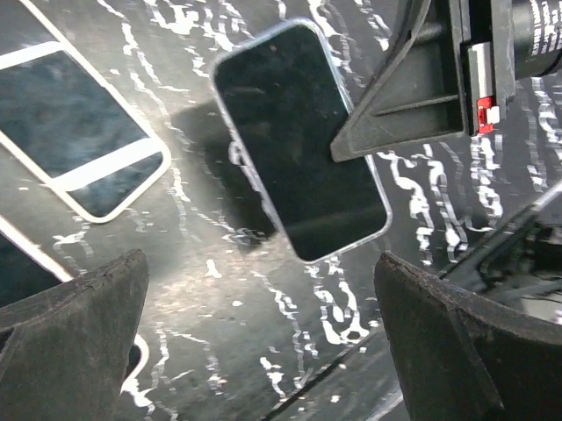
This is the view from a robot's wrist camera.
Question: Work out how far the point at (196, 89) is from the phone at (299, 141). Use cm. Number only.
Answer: 11.1

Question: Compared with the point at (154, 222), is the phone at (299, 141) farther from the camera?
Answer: No.

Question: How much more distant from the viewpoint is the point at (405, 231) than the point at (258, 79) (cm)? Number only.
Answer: 15.8

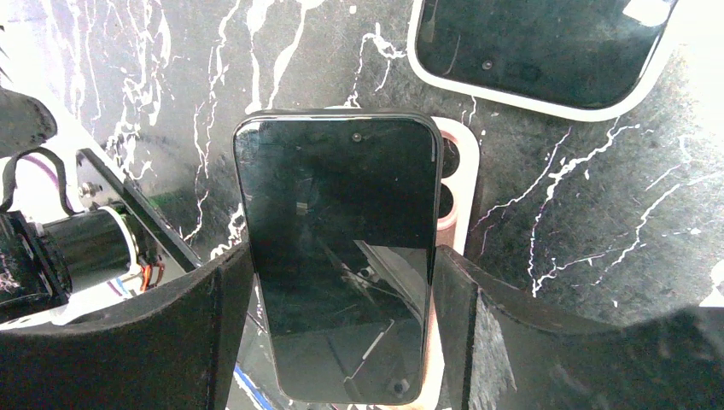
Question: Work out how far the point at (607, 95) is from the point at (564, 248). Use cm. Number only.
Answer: 5.5

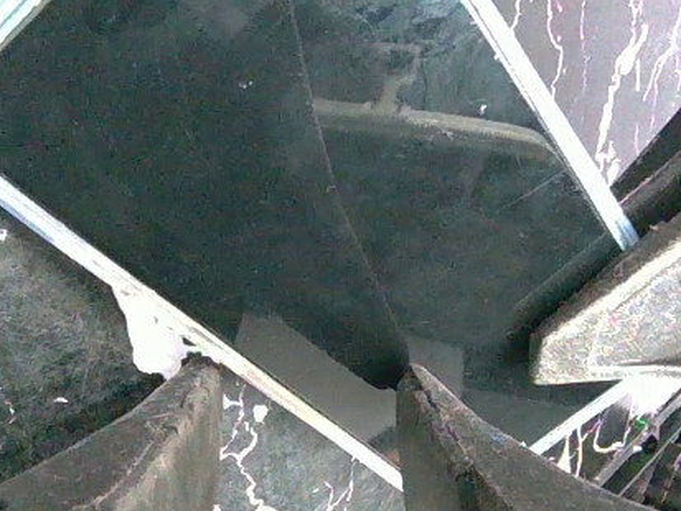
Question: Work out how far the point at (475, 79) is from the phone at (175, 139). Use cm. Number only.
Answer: 5.1

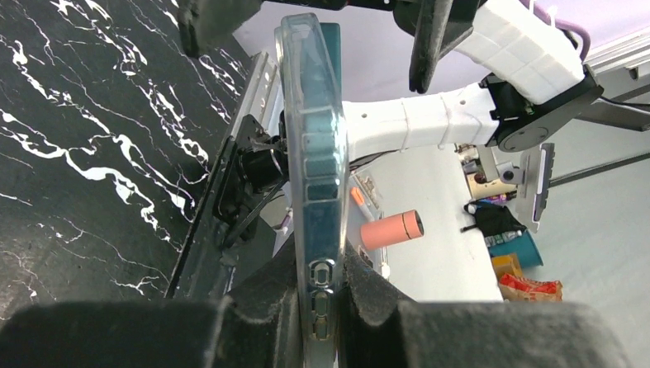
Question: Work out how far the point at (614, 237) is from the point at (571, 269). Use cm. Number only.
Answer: 36.5

